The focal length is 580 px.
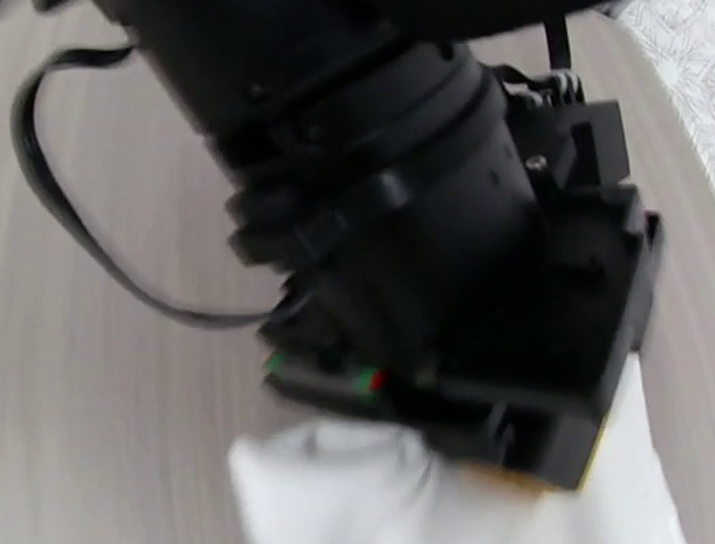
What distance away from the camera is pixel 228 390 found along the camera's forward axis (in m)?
0.187

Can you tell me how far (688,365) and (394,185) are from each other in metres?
0.273

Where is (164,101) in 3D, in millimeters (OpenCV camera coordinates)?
(-81, -73, 227)

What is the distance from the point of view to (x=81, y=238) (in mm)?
186

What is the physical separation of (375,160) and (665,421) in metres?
0.247

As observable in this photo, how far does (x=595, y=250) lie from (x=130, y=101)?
193mm

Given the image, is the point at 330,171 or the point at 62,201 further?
the point at 62,201

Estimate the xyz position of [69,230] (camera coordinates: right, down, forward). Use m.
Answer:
(-0.103, -0.016, 0.187)

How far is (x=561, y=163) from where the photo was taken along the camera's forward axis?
0.160 meters

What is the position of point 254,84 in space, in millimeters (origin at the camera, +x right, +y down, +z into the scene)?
(-16, -30, 86)

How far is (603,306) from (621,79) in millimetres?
382

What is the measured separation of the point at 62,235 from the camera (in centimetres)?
18.6

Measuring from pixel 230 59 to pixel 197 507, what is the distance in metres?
0.138

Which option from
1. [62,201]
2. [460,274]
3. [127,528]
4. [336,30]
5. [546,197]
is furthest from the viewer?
[62,201]

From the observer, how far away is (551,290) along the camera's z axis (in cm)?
10.9

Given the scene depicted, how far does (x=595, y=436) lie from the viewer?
0.466 feet

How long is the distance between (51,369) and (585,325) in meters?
0.158

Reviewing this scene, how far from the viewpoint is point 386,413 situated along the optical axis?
0.127 meters

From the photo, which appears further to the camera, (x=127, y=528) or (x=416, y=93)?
(x=127, y=528)

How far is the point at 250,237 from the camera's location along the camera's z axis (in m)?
0.109

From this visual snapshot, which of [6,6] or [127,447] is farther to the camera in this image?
[6,6]

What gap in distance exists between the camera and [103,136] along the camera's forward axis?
8.23 inches

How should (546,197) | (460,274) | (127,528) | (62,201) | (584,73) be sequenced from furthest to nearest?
(584,73) > (62,201) > (127,528) > (546,197) > (460,274)
